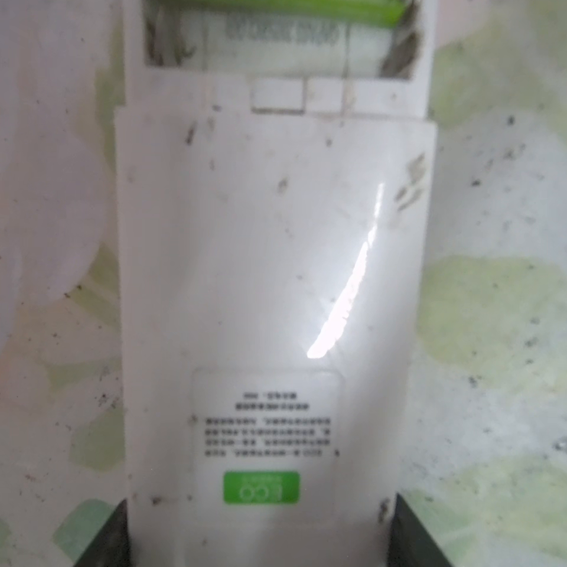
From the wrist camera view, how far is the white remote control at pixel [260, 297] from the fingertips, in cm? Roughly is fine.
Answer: 6
